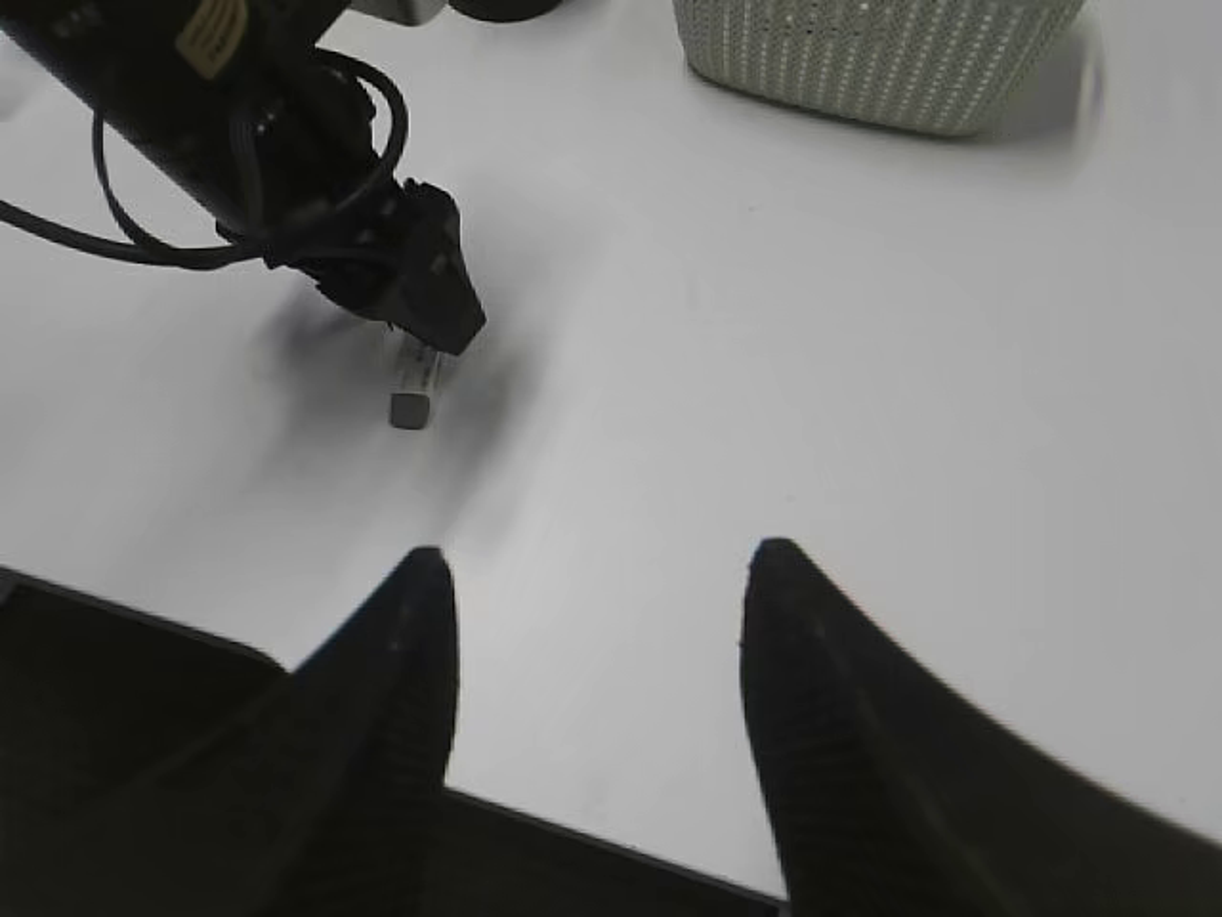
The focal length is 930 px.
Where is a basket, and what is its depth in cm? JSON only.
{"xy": [913, 65], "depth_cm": 42.7}
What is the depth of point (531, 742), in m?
0.31
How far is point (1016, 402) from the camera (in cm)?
37.8
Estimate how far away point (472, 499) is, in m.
0.35
